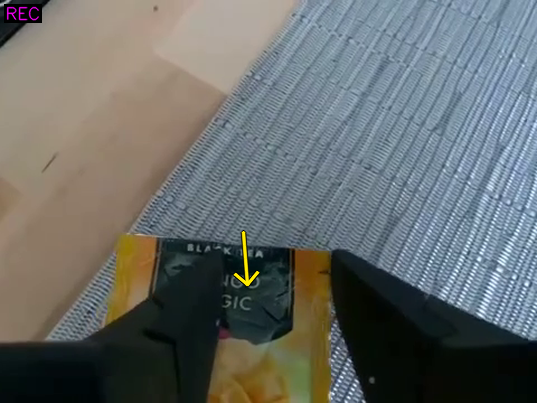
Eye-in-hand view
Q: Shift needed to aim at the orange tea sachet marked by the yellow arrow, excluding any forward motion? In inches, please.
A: The planar move that aligns the end effector with the orange tea sachet marked by the yellow arrow is 0.4 inches to the left and 0.4 inches down.
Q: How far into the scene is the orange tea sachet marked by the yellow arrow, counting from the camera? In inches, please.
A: The orange tea sachet marked by the yellow arrow sits 4.5 inches from the camera.
